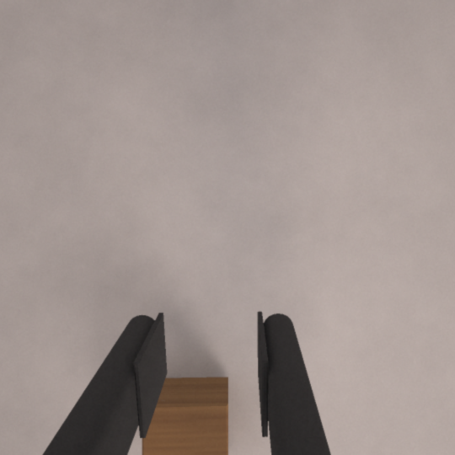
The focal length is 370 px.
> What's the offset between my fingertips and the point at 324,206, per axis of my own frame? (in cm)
right: 6.8 centimeters, up: 1.7 centimeters, forward: 15.9 centimeters
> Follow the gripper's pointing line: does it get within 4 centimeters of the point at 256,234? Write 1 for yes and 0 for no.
1
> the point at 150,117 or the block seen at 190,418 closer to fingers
the block seen at 190,418
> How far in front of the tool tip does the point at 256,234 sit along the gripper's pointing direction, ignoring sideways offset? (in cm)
around 15.1 centimeters
